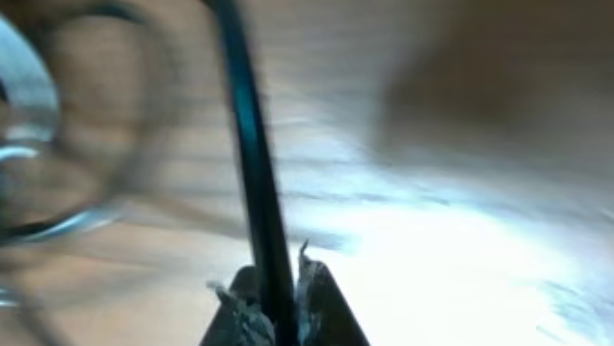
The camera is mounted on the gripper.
Question: Tell me how far into the scene the surface at 589,53 sits, measured from the camera.
[A] 9.0 in
[B] 18.2 in
[C] 4.4 in
[D] 2.2 in
Answer: C

Question: In this photo, does the surface at 276,31 lie less than 10 in from the point the shot was taken from?
[A] Yes
[B] No
Answer: A

Question: how far away is the surface at 497,154 from the camera in this shot
[A] 3.3 in
[B] 7.1 in
[C] 4.8 in
Answer: C

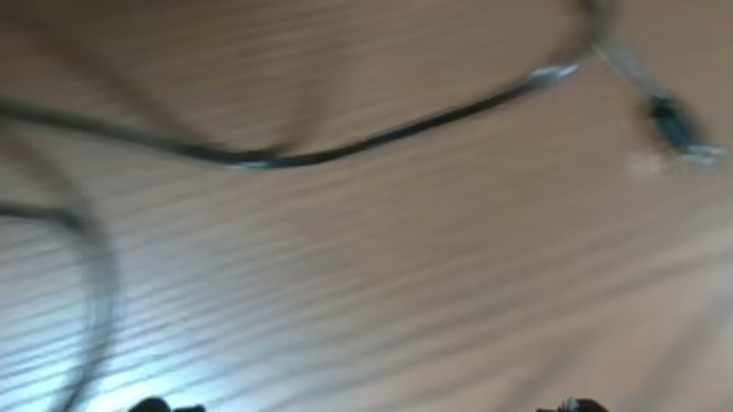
Question: Tell me how far into the scene the surface at 21,87 sits, measured from the camera.
[A] 6.9 in
[B] 1.9 in
[C] 3.6 in
[D] 13.2 in
Answer: A

Question: In this photo, does the surface at 102,282 lie less than 3 in from the point the shot was taken from?
[A] Yes
[B] No
Answer: B

Question: how far away is the surface at 96,306 from the camera in this shot
[A] 1.0 in
[B] 2.0 in
[C] 3.8 in
[D] 7.4 in
Answer: D

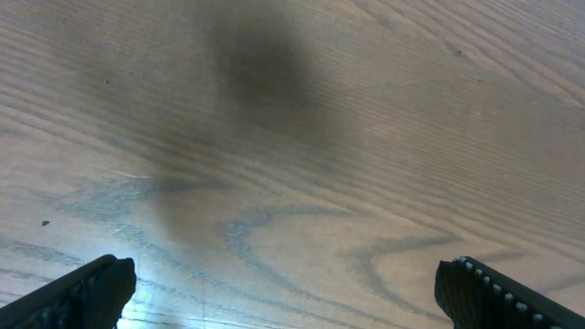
Question: Tell me how far into the scene the surface at 426,91 sits, measured from the camera.
[A] 12.5 in
[B] 6.4 in
Answer: A

Question: In this photo, does the surface at 303,129 lie less than 16 in from the point the shot was taken from?
[A] Yes
[B] No
Answer: A

Question: how far away is the surface at 165,96 from the camera in this shot
[A] 41.5 in
[B] 4.7 in
[C] 20.1 in
[D] 9.7 in
Answer: D

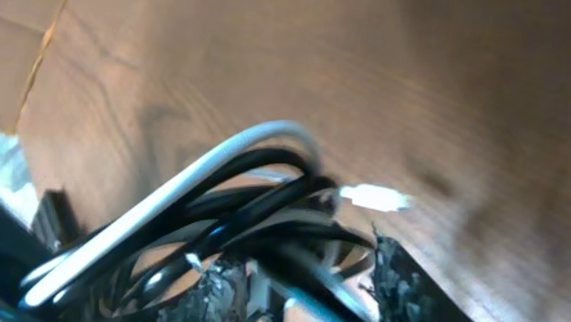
Question: Tell me how far into the scene the surface at 503,205 sits, measured from the camera.
[A] 67.9 in
[B] 15.1 in
[C] 32.1 in
[D] 7.1 in
Answer: D

Question: In this photo, does the surface at 214,102 lie less than 6.3 in from the point the shot was taken from?
[A] Yes
[B] No
Answer: B

Question: how far away is the surface at 477,202 from the camera in this shot
[A] 7.5 in
[B] 3.9 in
Answer: A

